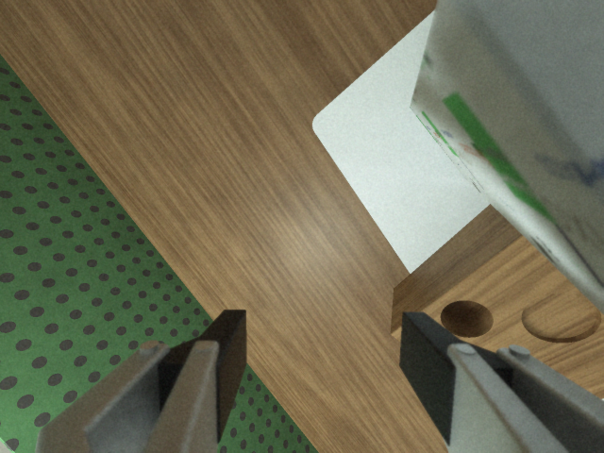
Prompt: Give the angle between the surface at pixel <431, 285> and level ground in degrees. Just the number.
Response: 90

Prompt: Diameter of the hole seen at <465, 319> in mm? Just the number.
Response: 32

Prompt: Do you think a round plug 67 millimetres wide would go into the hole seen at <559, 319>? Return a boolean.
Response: false

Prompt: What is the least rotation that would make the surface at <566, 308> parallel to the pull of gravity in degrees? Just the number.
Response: 90

